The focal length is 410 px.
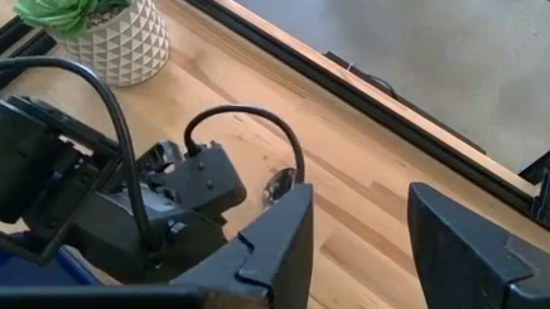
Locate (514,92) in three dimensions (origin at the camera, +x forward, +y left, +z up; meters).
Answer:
(1.434, -0.903, 0.233)

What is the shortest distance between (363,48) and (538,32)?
28.37 inches

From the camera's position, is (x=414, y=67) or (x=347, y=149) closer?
(x=347, y=149)

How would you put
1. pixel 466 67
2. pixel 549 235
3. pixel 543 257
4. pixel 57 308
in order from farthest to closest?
pixel 466 67
pixel 549 235
pixel 543 257
pixel 57 308

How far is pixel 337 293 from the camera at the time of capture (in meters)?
0.482

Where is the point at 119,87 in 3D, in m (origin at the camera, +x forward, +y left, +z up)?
(0.629, 0.226, 0.100)

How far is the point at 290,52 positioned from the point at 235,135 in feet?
0.488

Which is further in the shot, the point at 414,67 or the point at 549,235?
the point at 414,67

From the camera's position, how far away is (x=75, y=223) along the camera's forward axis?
26.6 cm

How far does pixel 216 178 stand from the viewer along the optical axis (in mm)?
351

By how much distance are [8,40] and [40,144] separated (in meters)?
0.519

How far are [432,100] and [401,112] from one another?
103.1 cm

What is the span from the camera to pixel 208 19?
65.5cm

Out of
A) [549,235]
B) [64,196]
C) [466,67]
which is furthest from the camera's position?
[466,67]

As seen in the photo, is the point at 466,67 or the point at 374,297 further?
the point at 466,67

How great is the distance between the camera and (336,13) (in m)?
1.685

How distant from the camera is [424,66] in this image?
1.528 m

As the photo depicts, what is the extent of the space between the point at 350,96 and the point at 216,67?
0.676 feet

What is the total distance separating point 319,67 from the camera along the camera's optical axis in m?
0.580

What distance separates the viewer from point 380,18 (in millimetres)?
1644

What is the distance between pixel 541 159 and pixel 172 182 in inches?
17.99

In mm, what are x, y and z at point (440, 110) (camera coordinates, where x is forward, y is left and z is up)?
(1448, -616, 164)

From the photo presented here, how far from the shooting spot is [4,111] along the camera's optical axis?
25.1cm
